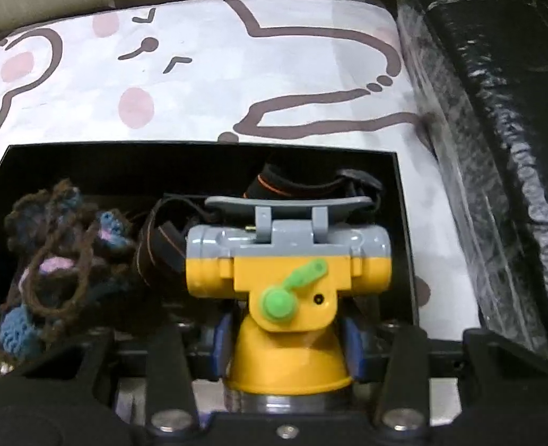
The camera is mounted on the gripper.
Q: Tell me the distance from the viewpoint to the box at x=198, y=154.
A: 172 mm
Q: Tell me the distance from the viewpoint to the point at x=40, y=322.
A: 140 mm
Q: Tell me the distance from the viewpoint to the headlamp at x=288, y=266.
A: 112 mm
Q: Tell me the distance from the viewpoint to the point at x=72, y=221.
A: 159 mm
